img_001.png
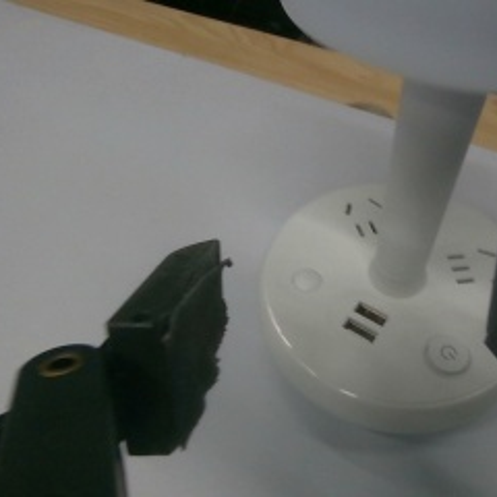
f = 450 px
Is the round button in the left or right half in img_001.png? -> right
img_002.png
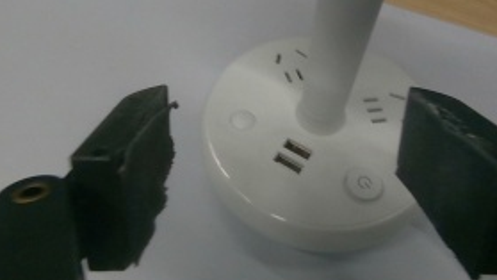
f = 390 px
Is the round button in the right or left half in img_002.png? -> right
